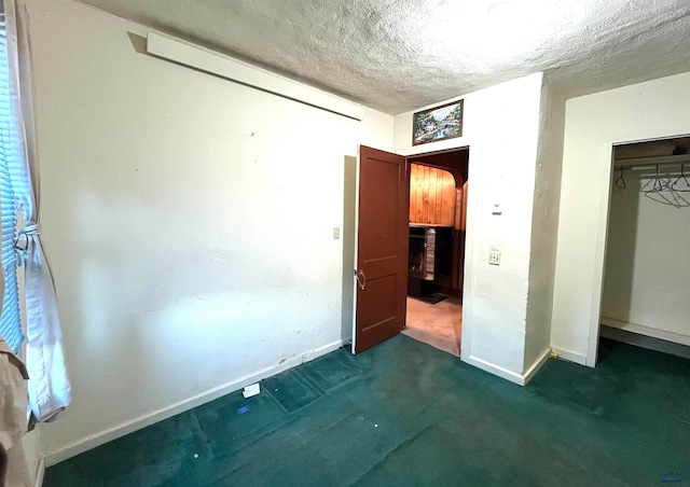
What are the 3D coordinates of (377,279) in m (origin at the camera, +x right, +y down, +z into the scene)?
(0.33, 0.36, 2.95)

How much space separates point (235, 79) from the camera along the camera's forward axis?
201cm

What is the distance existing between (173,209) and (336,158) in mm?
1421

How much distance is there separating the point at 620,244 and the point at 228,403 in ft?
13.4

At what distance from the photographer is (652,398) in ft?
7.07

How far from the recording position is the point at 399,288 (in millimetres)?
3252

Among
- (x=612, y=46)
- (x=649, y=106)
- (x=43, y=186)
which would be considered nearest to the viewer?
(x=43, y=186)

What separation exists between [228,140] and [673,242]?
4.12 metres

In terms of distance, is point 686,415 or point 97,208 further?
point 686,415

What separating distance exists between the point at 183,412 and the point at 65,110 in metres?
1.92

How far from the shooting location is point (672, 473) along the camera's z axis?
1.54 metres

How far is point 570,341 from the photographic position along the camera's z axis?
8.82 feet

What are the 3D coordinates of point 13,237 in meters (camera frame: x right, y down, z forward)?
(-1.33, -0.02, 1.18)

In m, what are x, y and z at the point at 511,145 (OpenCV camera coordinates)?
(1.30, -0.76, 2.30)

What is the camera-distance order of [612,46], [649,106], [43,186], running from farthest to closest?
[649,106] > [612,46] > [43,186]

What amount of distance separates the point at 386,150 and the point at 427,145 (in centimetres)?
46

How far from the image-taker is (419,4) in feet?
4.82

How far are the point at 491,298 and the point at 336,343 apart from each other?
147 centimetres

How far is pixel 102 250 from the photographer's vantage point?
1660 mm

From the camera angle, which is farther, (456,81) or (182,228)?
(456,81)

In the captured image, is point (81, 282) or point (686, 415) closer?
point (81, 282)

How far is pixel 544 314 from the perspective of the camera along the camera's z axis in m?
2.64

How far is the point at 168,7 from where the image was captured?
155 cm
